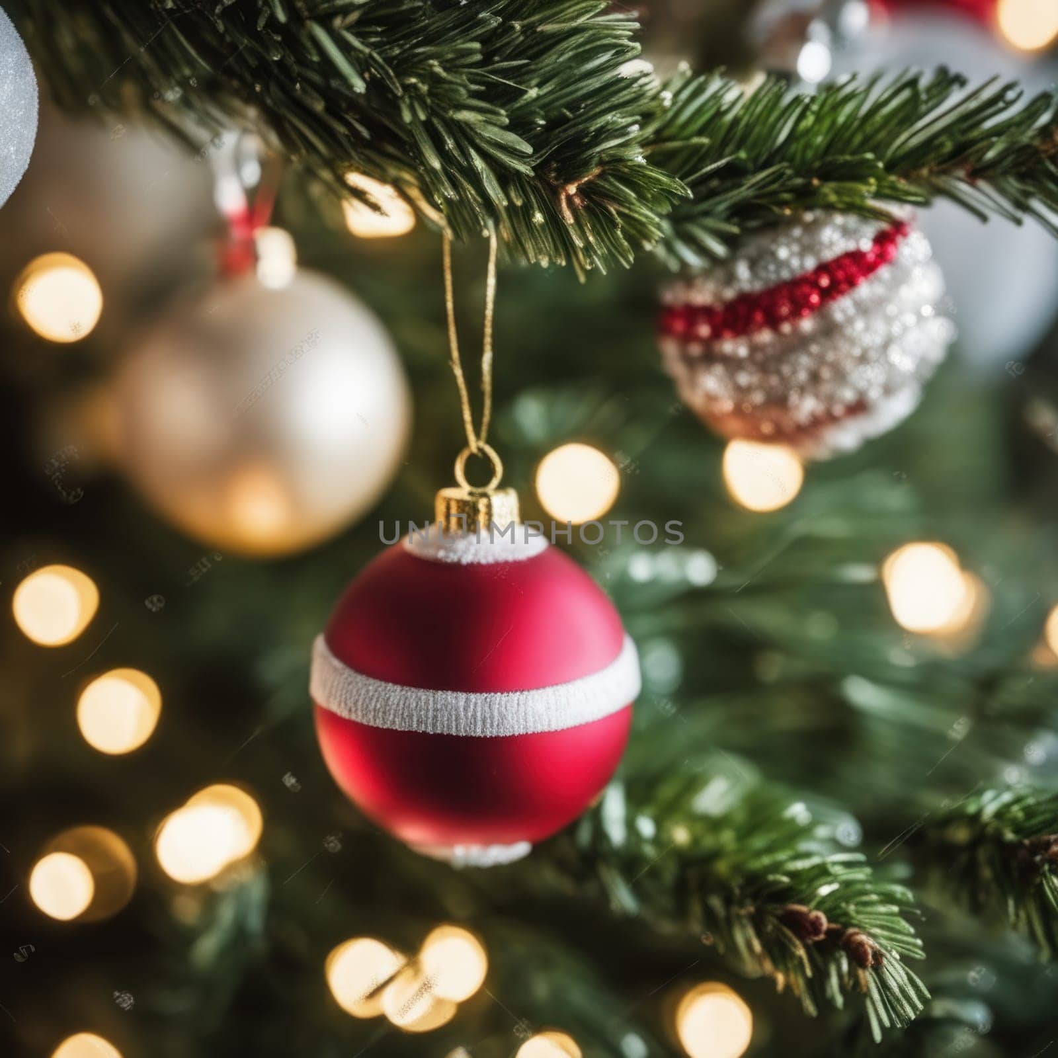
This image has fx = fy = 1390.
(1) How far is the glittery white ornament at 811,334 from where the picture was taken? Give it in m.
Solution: 0.295 m.
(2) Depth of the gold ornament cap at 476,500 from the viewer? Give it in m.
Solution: 0.292 m.
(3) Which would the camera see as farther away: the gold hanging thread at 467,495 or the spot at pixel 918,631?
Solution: The spot at pixel 918,631.
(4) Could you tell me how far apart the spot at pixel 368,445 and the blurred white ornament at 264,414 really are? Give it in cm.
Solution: 2.7 cm.
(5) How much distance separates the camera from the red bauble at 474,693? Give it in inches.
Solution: 10.7 in.
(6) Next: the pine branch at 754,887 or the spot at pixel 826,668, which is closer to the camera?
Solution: The pine branch at 754,887.
